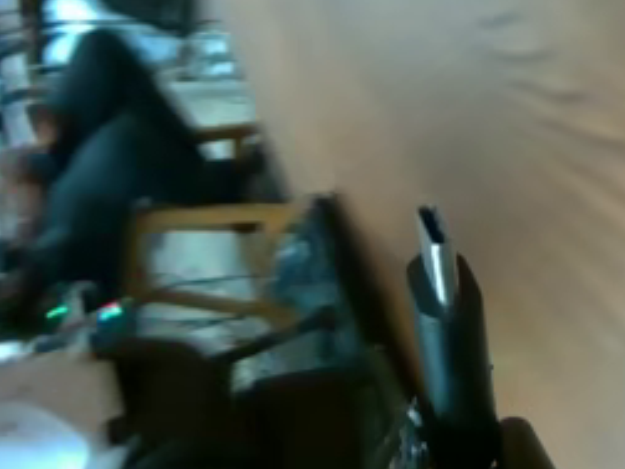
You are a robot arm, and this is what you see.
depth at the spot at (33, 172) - 197 cm.
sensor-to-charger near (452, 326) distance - 9 cm.
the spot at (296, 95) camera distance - 58 cm.
